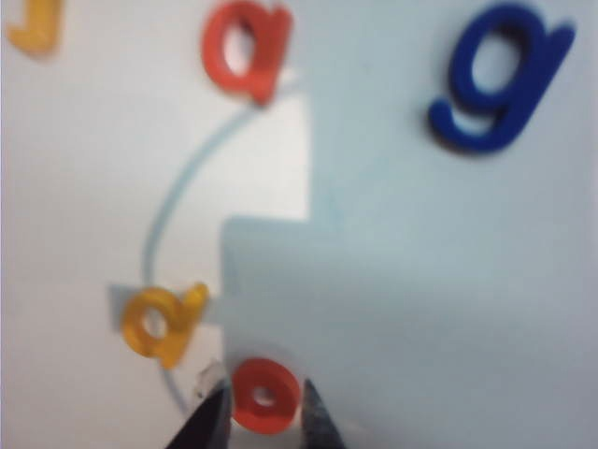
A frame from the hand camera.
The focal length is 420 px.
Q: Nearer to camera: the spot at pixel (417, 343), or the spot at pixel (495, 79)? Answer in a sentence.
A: Looking at the spot at pixel (417, 343) and the spot at pixel (495, 79), the camera sits closer to the spot at pixel (495, 79).
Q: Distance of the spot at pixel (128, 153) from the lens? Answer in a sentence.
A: The camera is separated from the spot at pixel (128, 153) by 125mm.
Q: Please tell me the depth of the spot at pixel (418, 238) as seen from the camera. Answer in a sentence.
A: The estimated depth of the spot at pixel (418, 238) from the camera is 115mm.
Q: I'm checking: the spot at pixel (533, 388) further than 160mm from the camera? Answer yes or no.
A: no
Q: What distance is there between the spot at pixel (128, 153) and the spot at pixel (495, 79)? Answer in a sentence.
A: The Euclidean distance from the spot at pixel (128, 153) to the spot at pixel (495, 79) measures 100mm.
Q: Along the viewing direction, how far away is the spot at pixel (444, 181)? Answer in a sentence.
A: Measured from the camera, the spot at pixel (444, 181) is 109mm away.
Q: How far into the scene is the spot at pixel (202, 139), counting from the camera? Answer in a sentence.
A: The spot at pixel (202, 139) has a depth from the camera of 119mm.
